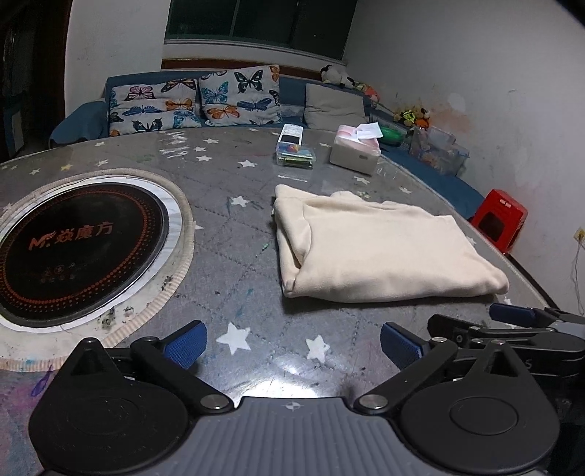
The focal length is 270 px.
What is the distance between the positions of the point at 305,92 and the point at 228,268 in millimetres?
2217

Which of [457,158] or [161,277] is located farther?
[457,158]

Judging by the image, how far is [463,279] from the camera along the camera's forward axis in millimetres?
244

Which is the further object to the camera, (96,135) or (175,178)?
(96,135)

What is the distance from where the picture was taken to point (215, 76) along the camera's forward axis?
153.9 centimetres

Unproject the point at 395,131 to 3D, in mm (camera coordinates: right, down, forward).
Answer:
(838, -1038, 1968)

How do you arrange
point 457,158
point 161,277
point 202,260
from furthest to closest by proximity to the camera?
point 457,158
point 202,260
point 161,277

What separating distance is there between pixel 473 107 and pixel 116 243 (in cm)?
234.7

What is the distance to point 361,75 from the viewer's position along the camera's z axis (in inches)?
96.55

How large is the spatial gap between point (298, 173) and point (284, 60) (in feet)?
8.338

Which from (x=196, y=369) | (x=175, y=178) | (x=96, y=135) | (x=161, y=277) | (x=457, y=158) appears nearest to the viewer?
(x=196, y=369)

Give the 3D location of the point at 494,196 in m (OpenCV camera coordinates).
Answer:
(1.265, -0.384, 1.339)

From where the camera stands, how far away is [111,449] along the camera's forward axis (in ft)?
0.115

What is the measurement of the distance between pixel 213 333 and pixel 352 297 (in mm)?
112

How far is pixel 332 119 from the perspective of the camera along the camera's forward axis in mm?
2028

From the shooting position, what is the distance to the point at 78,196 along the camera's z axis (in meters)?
0.271

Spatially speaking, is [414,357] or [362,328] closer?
[414,357]

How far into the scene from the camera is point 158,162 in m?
0.364

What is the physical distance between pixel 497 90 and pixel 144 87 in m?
2.505

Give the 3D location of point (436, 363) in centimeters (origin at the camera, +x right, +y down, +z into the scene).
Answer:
(4.7, 3.5, 7.7)

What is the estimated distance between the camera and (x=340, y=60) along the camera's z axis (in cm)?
261.5

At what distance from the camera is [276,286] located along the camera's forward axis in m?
0.225

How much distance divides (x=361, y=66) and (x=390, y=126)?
1.039 metres
